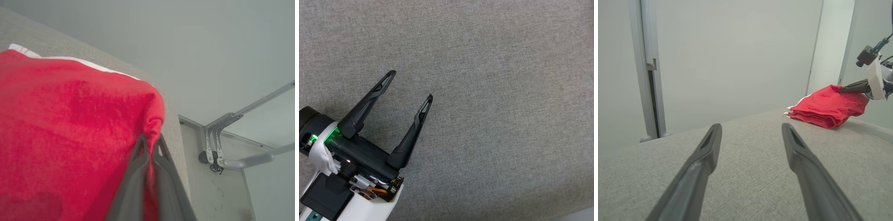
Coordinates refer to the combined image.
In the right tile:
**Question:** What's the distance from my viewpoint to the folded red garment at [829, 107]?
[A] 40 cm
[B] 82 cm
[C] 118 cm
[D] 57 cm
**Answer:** A

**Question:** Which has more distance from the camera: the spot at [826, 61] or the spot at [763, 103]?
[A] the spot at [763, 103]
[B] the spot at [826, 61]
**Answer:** B

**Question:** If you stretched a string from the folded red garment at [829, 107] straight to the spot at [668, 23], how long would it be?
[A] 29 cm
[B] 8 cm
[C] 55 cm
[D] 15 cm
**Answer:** C

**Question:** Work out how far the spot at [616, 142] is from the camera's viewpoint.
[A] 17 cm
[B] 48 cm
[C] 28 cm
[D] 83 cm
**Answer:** B

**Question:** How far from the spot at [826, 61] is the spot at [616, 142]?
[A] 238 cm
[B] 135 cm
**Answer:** B

